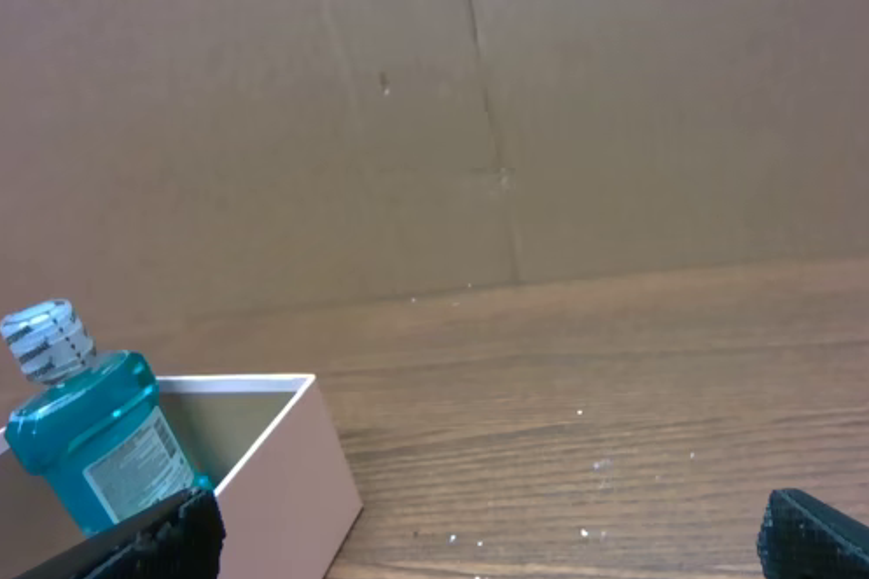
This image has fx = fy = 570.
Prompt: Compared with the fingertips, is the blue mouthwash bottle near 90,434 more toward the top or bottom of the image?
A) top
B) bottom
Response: A)

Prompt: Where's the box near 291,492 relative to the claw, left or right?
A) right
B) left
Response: B)

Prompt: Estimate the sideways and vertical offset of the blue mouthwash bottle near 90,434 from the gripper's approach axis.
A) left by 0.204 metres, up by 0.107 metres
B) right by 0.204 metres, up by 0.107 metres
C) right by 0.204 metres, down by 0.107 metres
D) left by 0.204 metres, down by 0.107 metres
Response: D)

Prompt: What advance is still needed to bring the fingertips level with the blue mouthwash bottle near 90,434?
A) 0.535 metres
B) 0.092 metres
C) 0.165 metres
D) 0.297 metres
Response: C)

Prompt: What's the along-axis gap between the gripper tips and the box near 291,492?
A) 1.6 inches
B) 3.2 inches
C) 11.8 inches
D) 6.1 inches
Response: D)

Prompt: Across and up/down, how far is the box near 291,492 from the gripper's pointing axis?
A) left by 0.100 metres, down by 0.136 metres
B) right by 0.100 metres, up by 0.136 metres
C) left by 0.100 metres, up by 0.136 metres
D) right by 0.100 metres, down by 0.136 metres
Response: A)

